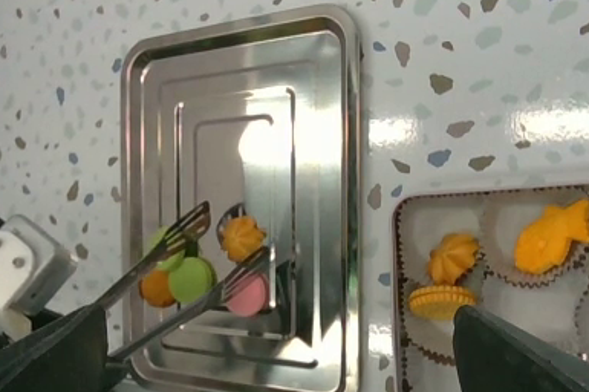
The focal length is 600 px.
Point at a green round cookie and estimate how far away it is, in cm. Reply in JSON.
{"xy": [191, 279], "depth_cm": 56.7}
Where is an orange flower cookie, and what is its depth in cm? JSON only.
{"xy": [453, 256], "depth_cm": 42.5}
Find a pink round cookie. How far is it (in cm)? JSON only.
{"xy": [250, 299], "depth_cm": 54.3}
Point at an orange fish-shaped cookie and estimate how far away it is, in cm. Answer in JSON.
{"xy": [542, 245], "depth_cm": 40.1}
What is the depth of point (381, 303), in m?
0.489
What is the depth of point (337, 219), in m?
0.506
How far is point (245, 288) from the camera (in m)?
0.545
